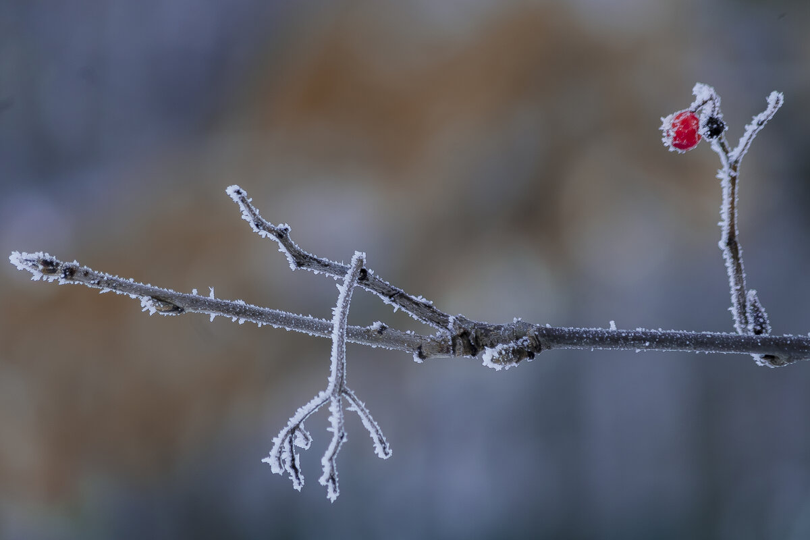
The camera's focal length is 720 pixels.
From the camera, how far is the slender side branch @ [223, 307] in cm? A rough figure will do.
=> 14 cm
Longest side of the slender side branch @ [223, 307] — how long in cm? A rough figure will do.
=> 8 cm
